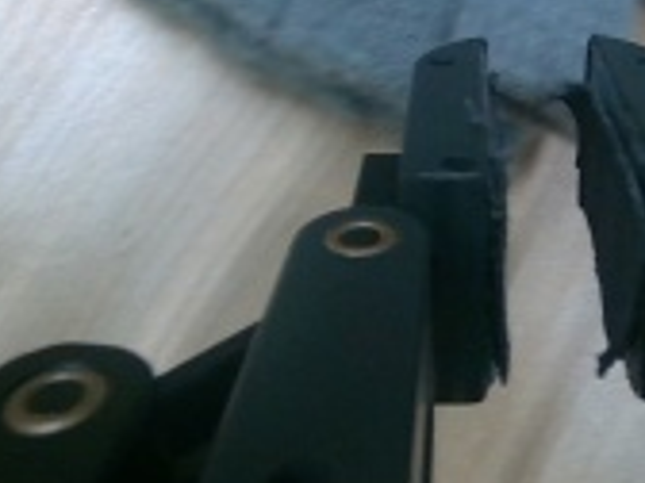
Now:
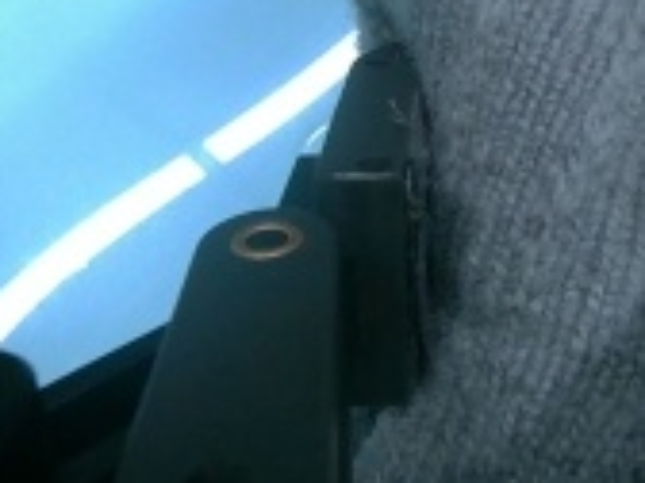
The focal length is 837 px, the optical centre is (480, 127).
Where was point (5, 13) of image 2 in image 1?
out of view
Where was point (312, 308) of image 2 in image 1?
on the gripper
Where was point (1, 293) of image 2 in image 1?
out of view
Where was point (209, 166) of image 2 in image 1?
out of view
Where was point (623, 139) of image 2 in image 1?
moved
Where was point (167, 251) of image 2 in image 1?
out of view
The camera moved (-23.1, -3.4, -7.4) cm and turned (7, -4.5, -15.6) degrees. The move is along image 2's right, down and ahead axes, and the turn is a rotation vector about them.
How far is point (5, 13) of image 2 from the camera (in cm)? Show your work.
Match in image 1: out of view, so can't triangulate
Depth by eye ≈ 19.5 cm
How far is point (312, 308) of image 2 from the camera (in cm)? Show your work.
Match in image 1: it moves with the camera, so can't triangulate
Depth by eye ≈ 6.5 cm
